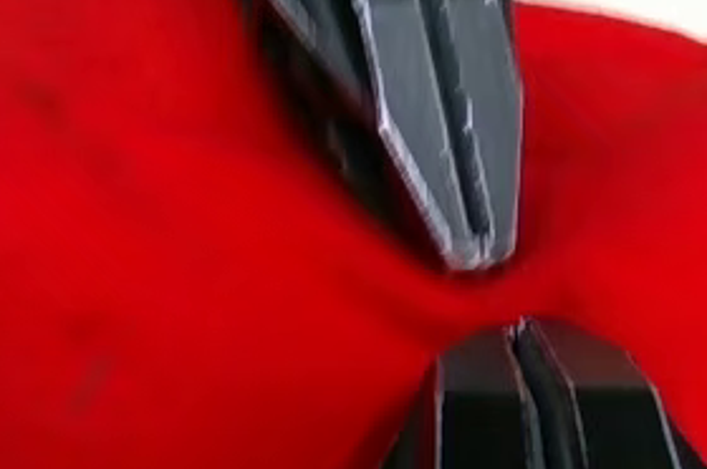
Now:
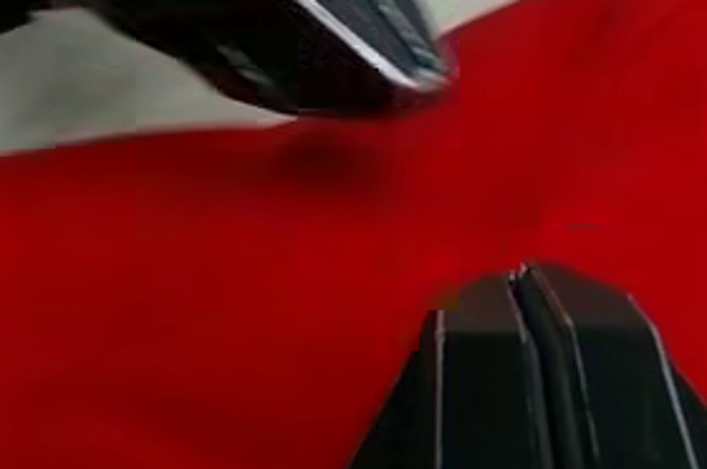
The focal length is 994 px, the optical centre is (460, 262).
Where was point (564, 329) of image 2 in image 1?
on the gripper
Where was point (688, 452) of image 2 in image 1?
on the gripper
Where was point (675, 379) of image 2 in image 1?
on the gripper
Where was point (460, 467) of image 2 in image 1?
on the gripper
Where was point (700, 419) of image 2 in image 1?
on the gripper
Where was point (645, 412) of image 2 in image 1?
on the gripper
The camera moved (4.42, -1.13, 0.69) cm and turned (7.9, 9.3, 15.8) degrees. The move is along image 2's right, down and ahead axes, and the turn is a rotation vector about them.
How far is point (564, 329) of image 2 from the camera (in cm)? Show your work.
Match in image 1: it moves with the camera, so can't triangulate
Depth: about 7.4 cm
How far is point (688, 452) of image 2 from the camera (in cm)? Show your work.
Match in image 1: it moves with the camera, so can't triangulate
Depth: about 6.5 cm
